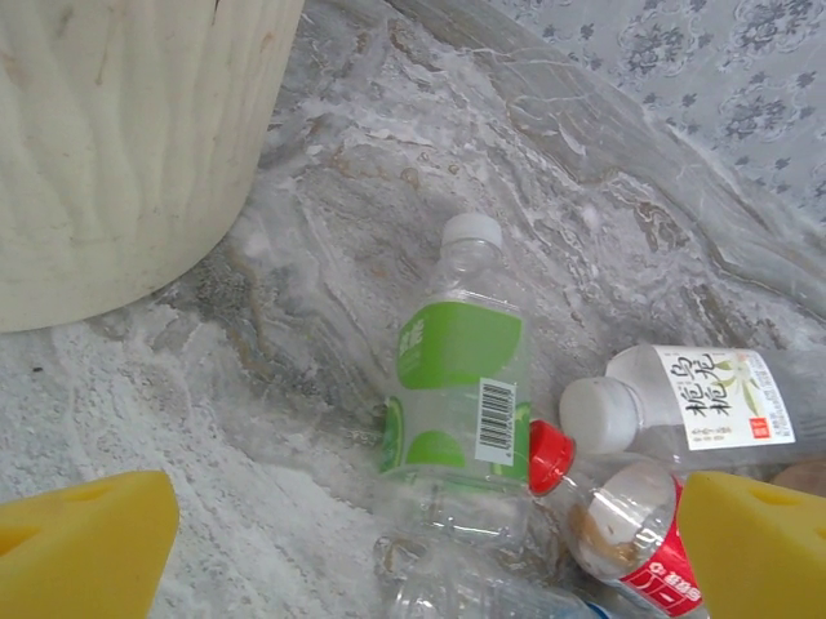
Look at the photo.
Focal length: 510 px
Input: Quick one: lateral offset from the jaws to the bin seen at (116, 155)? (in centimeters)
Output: Close to 8.4 cm to the left.
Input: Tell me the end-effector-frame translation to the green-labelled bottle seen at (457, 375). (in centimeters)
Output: Shift 1.3 cm to the right, 4.3 cm down and 10.9 cm forward.
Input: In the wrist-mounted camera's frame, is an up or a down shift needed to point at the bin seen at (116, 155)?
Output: Up from the camera's view.
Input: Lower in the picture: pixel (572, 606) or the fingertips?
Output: In the picture, pixel (572, 606) appears lower than the fingertips.
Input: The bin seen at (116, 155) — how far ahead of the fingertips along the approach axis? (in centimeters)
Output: Roughly 7.0 cm ahead of the tips.
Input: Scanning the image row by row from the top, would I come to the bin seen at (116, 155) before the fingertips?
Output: Yes.
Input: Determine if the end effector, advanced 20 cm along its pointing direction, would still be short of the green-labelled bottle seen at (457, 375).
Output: No.
